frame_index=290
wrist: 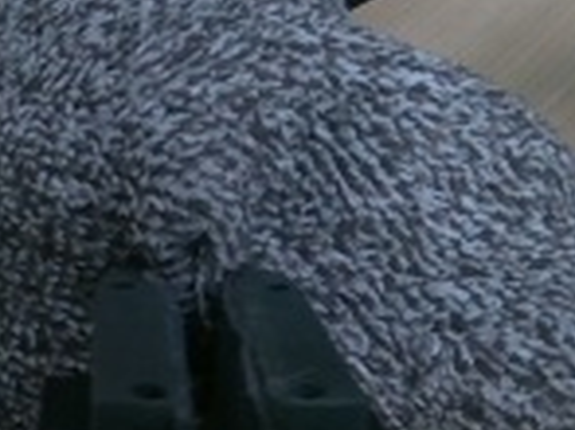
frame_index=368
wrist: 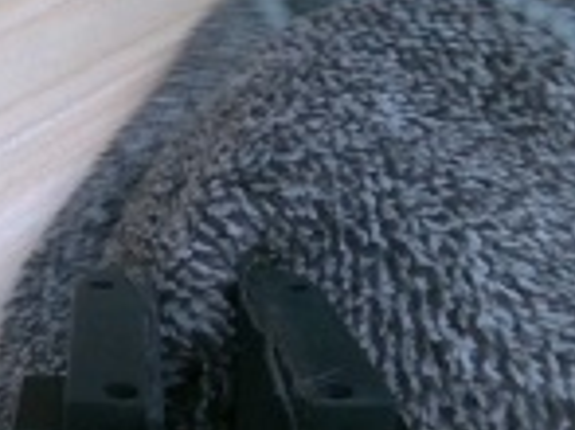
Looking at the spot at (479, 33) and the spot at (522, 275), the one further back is the spot at (479, 33).
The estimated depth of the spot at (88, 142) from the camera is 0.19 m.
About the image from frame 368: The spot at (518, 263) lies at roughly 0.11 m from the camera.
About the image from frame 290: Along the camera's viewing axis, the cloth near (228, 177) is 0.09 m out.
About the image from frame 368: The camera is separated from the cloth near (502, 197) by 0.11 m.
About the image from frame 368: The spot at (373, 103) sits 0.12 m from the camera.
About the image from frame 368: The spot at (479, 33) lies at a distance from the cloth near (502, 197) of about 0.03 m.
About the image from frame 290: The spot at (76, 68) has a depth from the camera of 0.10 m.
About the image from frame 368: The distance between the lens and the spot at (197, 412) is 0.10 m.
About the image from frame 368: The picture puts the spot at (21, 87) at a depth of 0.19 m.
